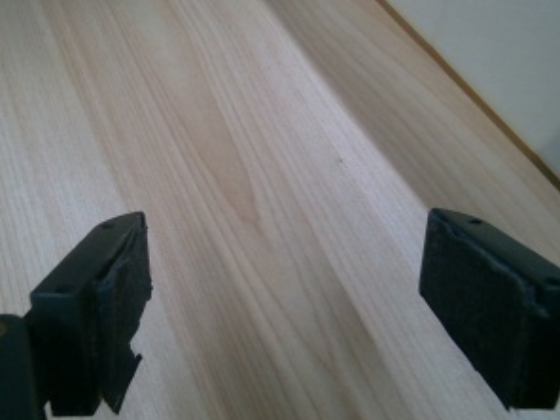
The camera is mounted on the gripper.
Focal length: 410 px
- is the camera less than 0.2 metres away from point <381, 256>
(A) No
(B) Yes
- (B) Yes
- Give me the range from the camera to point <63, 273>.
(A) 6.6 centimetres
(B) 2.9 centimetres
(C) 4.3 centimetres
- (A) 6.6 centimetres
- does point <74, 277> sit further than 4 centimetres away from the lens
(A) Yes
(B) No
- (A) Yes
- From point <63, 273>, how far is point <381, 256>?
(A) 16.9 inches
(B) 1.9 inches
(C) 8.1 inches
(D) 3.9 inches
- (D) 3.9 inches
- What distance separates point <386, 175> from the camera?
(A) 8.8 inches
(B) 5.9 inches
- (B) 5.9 inches
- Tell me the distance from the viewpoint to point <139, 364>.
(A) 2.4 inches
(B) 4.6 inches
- (B) 4.6 inches
